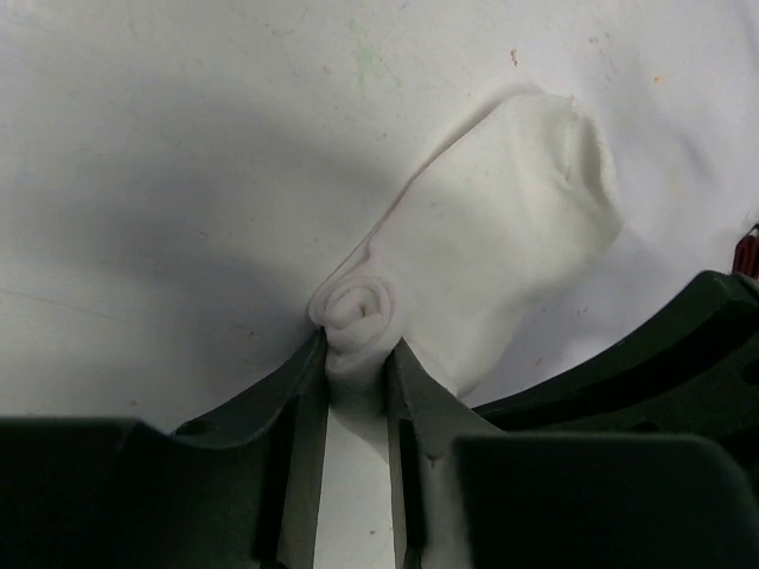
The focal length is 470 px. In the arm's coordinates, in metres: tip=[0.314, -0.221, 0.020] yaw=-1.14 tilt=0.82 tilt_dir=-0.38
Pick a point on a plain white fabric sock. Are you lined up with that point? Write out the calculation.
Plain white fabric sock: pixel (512, 212)
Where the gripper would land if it went straight down: (359, 342)
Error right in the picture ≈ 0.070 m
Error up in the picture ≈ 0.035 m
Picture right, in the arm's axes = (cos(yaw), sin(yaw)) = (cos(-1.14), sin(-1.14)) = (0.418, -0.909)
Picture up, in the arm's axes = (-sin(yaw), cos(yaw)) = (0.909, 0.418)
Move = error right × picture right + error up × picture up = 0.070 × (0.418, -0.909) + 0.035 × (0.909, 0.418) = (0.061, -0.049) m
Goal = tip + move = (0.314, -0.221) + (0.061, -0.049) = (0.375, -0.270) m
Distance to move = √(0.061² + (-0.049)²) = 0.078 m
Lined up (within 0.02 m)? 0.078 ≥ 0.02, so no
